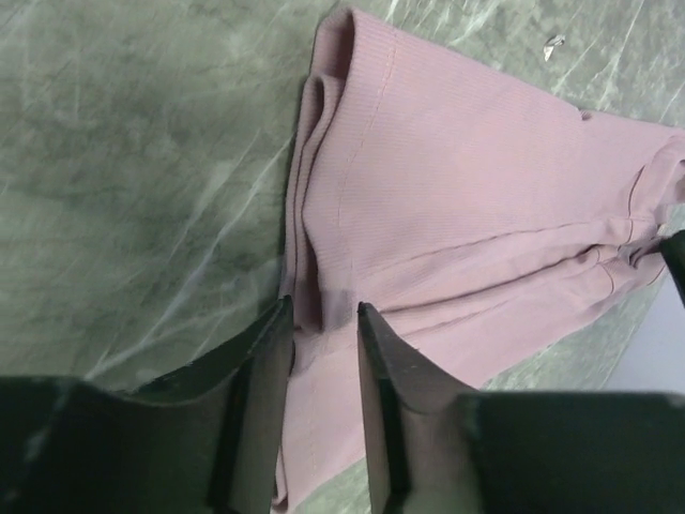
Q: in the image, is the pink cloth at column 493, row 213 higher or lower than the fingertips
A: higher
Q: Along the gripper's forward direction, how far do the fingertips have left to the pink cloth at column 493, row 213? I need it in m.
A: 0.083
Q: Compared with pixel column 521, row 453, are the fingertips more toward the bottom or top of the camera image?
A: top
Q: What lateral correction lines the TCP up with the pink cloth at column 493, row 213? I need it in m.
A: 0.088 to the right
